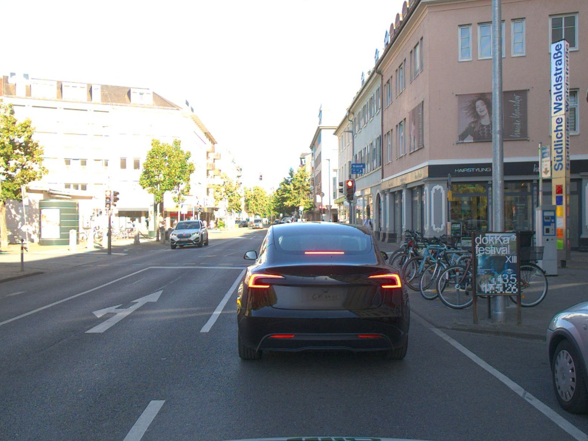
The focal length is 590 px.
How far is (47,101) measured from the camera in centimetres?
7812

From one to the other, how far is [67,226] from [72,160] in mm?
45836

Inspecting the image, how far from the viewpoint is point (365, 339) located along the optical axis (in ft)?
18.6

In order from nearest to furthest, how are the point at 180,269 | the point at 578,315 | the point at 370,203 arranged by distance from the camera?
the point at 578,315
the point at 180,269
the point at 370,203

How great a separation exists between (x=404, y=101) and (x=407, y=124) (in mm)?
1455

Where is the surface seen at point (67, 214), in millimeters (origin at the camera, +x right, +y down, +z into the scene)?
(-13951, -385, 36828)

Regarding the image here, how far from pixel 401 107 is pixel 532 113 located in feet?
29.2

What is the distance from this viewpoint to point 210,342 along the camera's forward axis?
7.41m

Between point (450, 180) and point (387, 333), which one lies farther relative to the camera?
point (450, 180)

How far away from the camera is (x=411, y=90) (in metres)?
30.9

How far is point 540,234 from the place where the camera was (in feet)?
48.2

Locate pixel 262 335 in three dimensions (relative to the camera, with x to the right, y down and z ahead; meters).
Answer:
(-0.30, 1.04, 5.66)

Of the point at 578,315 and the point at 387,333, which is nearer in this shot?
the point at 578,315

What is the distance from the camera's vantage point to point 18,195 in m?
34.0

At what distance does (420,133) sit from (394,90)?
7.69m

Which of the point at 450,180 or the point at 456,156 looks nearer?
the point at 450,180

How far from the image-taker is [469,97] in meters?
26.7

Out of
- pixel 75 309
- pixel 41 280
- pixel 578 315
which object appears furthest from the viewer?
pixel 41 280

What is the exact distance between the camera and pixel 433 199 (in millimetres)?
27213

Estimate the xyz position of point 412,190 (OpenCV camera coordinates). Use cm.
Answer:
(648, -159, 3233)

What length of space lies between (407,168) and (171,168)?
1942 cm

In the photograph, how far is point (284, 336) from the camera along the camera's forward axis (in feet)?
18.7

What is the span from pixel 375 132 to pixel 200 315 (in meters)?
35.1
